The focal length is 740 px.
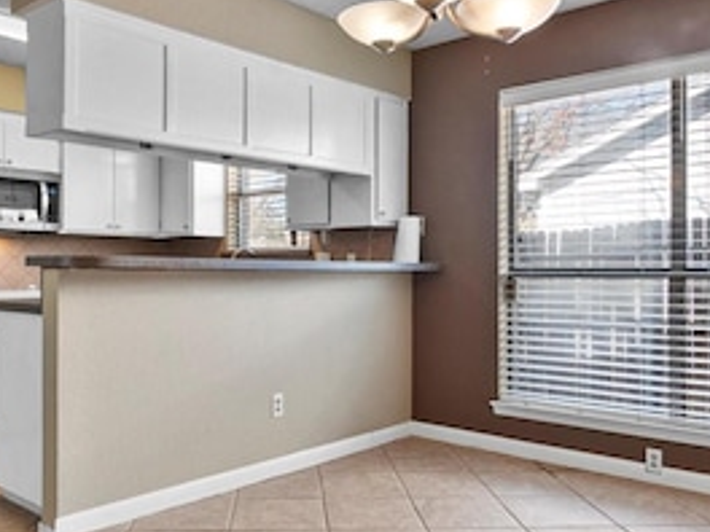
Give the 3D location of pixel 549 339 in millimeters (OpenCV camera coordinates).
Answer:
(1055, 415, 4098)

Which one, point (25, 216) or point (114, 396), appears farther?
point (25, 216)

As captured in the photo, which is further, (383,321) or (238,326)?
(383,321)

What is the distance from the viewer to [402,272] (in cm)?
455

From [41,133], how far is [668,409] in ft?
10.4

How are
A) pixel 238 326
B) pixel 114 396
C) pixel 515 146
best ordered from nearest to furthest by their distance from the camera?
pixel 114 396, pixel 238 326, pixel 515 146

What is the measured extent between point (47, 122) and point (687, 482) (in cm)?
334

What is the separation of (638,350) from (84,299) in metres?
2.68

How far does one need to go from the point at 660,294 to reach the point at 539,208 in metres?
0.79

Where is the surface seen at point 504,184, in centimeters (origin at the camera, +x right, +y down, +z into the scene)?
(83, -46, 428)

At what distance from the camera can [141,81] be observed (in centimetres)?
318

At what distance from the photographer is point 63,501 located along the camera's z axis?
2.74 meters

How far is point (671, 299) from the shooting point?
3705 mm

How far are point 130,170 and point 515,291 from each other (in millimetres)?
2975

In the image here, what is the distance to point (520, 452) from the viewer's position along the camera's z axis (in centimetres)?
415

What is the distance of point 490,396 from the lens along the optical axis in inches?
169

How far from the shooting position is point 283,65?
3896 mm

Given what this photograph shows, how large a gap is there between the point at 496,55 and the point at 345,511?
2.71 metres

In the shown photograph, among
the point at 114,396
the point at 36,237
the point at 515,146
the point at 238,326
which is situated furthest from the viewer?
the point at 36,237

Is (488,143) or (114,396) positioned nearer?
(114,396)

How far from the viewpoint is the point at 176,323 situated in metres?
3.20

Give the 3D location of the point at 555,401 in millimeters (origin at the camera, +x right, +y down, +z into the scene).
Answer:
(1075, 747, 4047)

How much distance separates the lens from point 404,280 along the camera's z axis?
4.61 m
